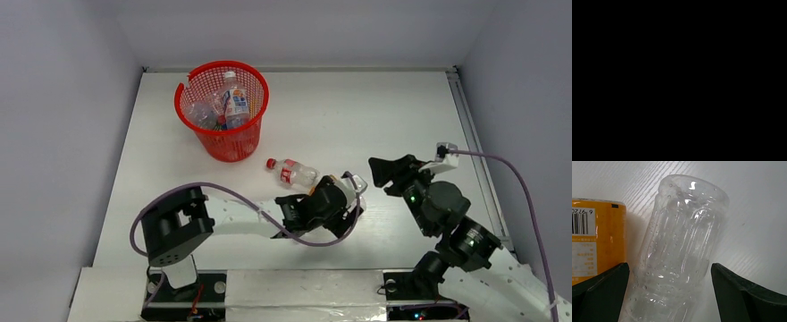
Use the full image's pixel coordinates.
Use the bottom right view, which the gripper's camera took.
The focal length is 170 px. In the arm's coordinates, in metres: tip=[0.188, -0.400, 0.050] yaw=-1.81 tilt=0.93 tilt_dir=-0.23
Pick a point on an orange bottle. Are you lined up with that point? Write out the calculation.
Orange bottle: pixel (584, 245)
Spot straight below the gripper: (670, 264)
Offset right in the image ~ -0.059 m
Offset up in the image ~ 0.017 m
Image right, in the arm's axes = (cos(yaw), sin(yaw)) = (cos(-1.81), sin(-1.81)) = (-0.237, -0.972)
Image up, in the arm's axes = (-sin(yaw), cos(yaw)) = (0.972, -0.237)
Move = offset right * image right + offset up * image up = -0.059 * (-0.237, -0.972) + 0.017 * (0.972, -0.237) = (0.031, 0.053) m
New position = tip + move = (0.188, -0.400) + (0.031, 0.053) = (0.219, -0.347) m
Distance to move = sqrt(0.031**2 + 0.053**2) = 0.061 m
Lined up (within 0.02 m)? 0.061 >= 0.02, so no
